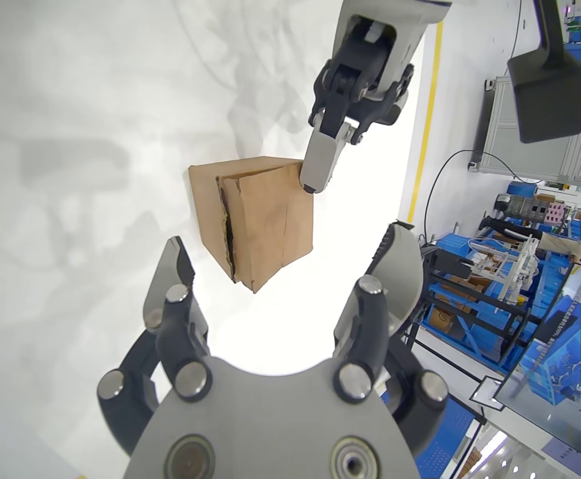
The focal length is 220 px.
Operator: From the camera, how far is the carton at 263,213, in inches? No need to be exact. Number only.
Robot: 6
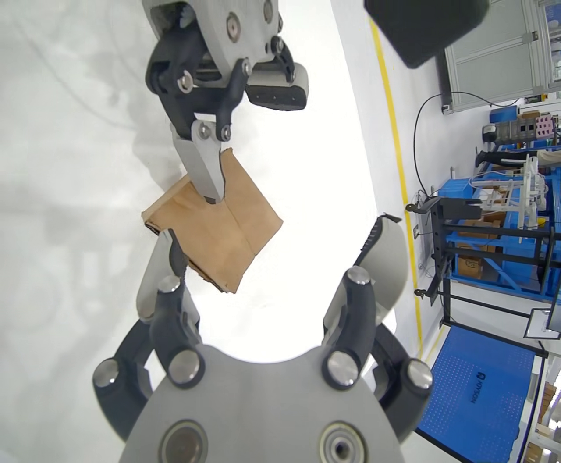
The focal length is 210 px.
Operator: From the camera, how far is the point at 462,192, in inches? No need to be exact. Number only.
Robot: 87
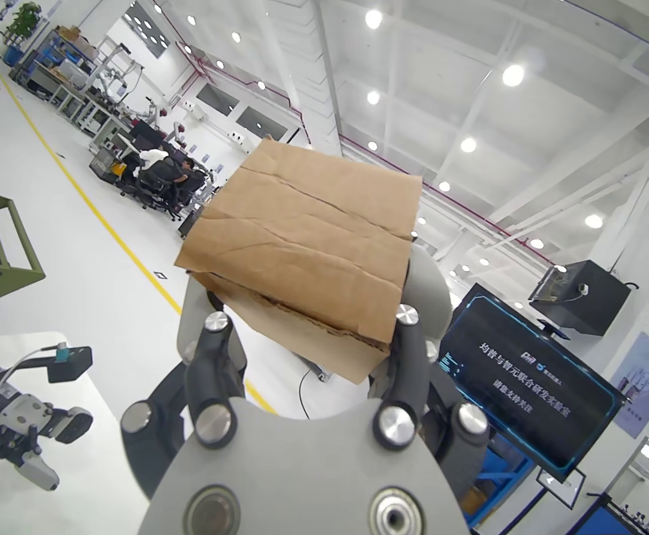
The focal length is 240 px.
Operator: From the camera, how far is the point at 411,26, in inches? No need to be exact. Number only.
Robot: 119
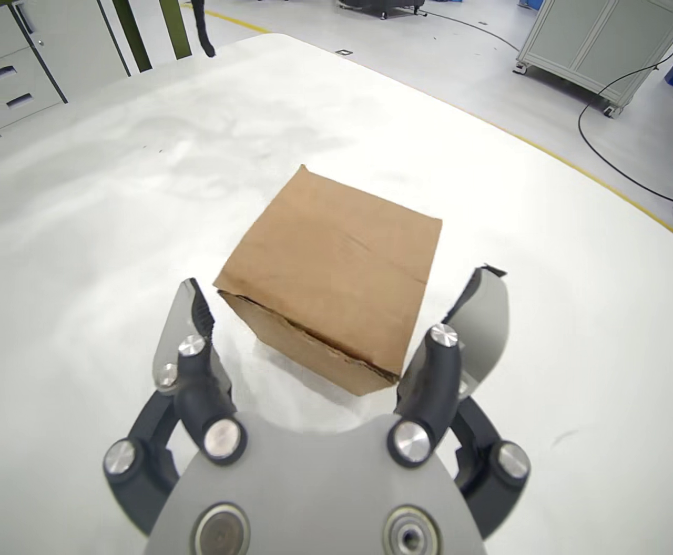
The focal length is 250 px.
Operator: From the camera, how far is the carton at 337,273, in inches? No need to be exact. Number only.
Robot: 4
